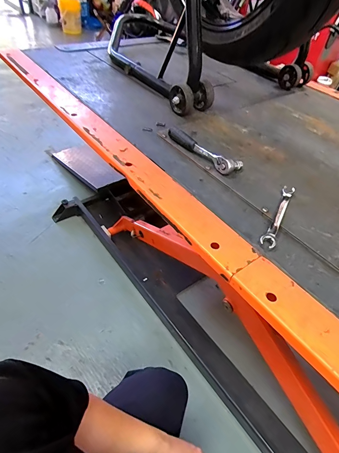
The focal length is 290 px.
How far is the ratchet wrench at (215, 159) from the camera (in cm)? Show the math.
Edges: (167, 133), (240, 170)
Real size across the view ≈ 17.5 cm
Apparent size = √((240 − 167)² + (170 − 133)²) = 82 px
Distance = focal length × real size ÷ apparent size = 290 × 17.5 ÷ 82 = 61.9 cm
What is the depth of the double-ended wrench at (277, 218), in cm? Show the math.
Edges: (291, 188), (269, 249)
Real size across the view ≈ 11.4 cm
Apparent size = √((291 − 269)² + (249 − 188)²) = 65 px
Distance = focal length × real size ÷ apparent size = 290 × 11.4 ÷ 65 = 50.9 cm
